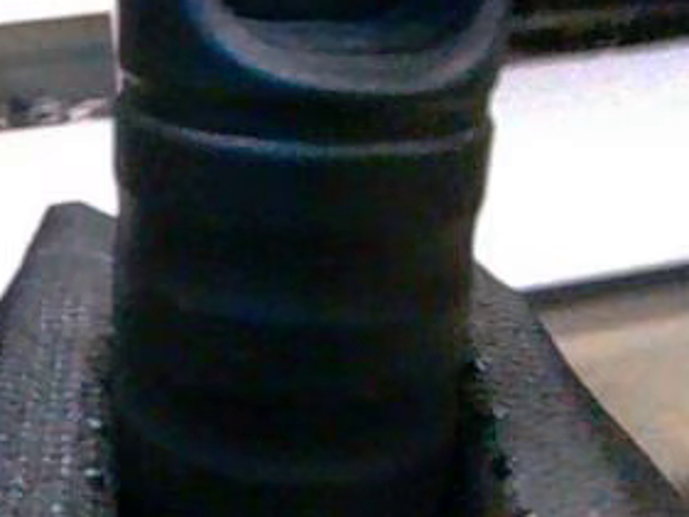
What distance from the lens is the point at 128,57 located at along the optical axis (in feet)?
0.201

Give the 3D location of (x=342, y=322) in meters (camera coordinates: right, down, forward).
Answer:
(0.000, 0.004, 0.061)

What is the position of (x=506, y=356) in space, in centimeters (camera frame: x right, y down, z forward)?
(1.1, 0.7, 7.5)

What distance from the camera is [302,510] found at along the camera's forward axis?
6.5 cm

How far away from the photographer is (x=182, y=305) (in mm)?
61

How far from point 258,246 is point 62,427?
0.69 inches

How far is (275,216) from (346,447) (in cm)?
1.5

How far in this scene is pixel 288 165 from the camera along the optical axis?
0.058m

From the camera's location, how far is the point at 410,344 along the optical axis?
0.064 meters

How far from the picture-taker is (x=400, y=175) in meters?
0.060

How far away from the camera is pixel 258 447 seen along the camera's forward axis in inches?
2.48

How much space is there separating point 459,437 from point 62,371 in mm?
27

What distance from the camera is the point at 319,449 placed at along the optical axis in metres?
0.063

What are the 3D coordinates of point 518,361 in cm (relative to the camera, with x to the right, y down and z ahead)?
(1.2, 0.7, 7.5)

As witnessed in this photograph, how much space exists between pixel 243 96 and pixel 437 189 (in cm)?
1.3

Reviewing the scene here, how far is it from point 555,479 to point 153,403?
0.025m

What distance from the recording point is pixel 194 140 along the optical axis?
5.9 cm
